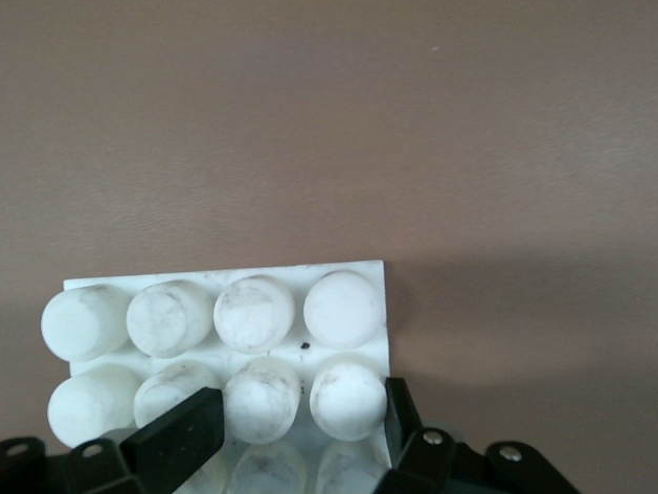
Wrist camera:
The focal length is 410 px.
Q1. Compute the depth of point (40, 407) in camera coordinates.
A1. about 16.5 centimeters

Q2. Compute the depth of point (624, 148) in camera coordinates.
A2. about 15.1 centimeters

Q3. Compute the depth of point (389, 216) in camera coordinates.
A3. about 15.6 centimeters

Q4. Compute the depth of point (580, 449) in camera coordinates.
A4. about 15.2 centimeters

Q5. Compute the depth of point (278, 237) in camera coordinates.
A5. about 15.9 centimeters

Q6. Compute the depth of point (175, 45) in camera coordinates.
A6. about 16.1 centimeters

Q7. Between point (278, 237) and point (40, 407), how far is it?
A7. about 12.1 centimeters

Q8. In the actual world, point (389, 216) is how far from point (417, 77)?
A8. about 5.4 centimeters

